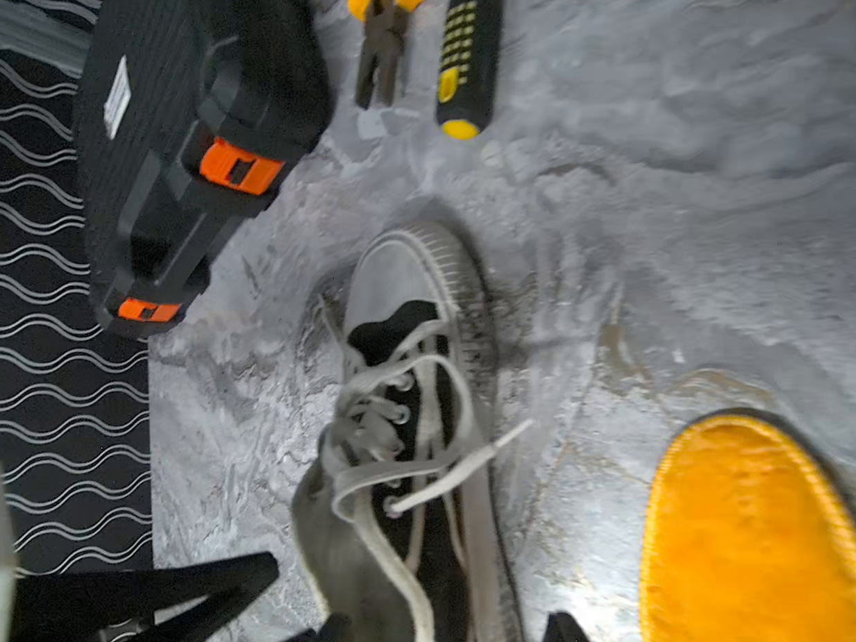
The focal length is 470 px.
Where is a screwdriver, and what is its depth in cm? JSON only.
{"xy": [468, 62], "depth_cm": 22.4}
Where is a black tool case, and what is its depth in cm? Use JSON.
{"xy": [205, 100], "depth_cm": 30.2}
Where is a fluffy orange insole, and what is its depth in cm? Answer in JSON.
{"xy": [770, 629], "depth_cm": 16.4}
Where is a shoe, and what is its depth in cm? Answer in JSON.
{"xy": [390, 504], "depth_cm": 20.2}
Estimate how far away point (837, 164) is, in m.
0.156
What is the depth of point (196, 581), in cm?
16.5
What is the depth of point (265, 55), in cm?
29.2
